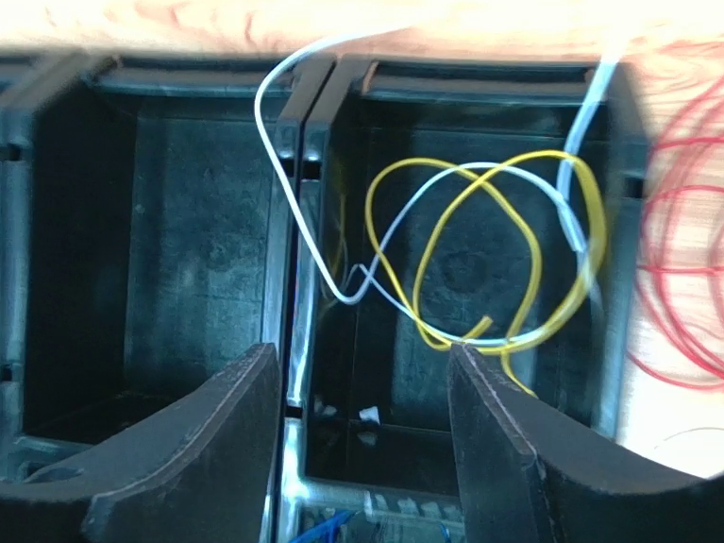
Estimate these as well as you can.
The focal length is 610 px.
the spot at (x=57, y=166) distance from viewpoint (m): 0.257
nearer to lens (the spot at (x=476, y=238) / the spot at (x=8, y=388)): spot at (x=8, y=388)
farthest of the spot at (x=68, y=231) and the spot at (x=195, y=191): spot at (x=195, y=191)
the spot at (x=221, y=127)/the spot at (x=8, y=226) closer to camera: spot at (x=8, y=226)
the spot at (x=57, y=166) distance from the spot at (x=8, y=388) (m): 0.094
